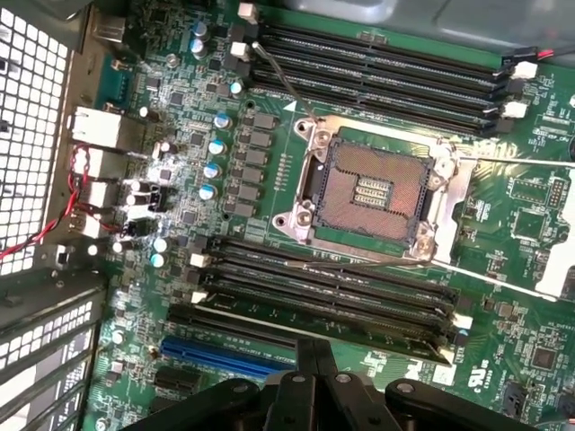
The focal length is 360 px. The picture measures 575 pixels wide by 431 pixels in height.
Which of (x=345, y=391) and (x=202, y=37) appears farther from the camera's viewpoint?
(x=202, y=37)

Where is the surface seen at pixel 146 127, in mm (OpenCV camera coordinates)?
(-83, -55, 209)

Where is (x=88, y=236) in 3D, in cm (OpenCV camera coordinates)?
(-11.8, 1.0, 20.8)

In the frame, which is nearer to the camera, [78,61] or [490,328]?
[78,61]

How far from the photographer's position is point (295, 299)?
207 mm

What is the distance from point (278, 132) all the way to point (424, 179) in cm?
8.7

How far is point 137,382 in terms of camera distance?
220 mm

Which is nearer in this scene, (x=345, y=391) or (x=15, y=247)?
(x=345, y=391)

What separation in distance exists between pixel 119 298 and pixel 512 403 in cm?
24.5

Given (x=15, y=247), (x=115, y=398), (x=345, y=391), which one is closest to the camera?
(x=345, y=391)

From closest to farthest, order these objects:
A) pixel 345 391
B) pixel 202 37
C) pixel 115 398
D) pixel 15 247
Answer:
1. pixel 345 391
2. pixel 15 247
3. pixel 202 37
4. pixel 115 398

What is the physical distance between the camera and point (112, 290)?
21.7cm

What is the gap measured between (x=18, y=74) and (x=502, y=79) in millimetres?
232

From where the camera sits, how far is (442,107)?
0.642 feet

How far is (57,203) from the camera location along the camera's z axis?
0.604 feet

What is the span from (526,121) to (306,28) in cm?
13.4

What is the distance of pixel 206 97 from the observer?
206 mm

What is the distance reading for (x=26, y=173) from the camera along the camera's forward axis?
0.527 feet

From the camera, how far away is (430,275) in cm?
20.6

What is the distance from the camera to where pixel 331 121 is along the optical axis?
20.2cm

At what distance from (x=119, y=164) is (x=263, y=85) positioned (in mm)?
94

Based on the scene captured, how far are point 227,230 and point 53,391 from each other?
0.420ft

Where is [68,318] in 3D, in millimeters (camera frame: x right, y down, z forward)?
(-115, 52, 185)
